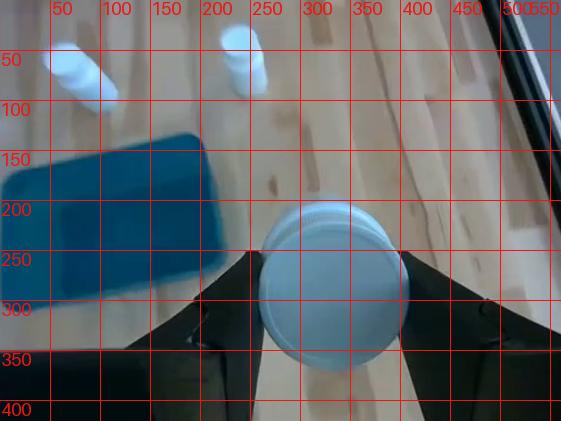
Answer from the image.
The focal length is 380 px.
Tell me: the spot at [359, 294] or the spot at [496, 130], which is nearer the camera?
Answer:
the spot at [359, 294]
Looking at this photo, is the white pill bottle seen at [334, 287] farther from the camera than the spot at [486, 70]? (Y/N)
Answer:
N
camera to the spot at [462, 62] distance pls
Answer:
424 mm
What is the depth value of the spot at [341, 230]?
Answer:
83 mm
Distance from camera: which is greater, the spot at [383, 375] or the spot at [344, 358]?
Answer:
the spot at [383, 375]
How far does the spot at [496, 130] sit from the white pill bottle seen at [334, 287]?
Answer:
397 mm
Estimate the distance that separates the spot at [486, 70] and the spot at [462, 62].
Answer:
29 mm
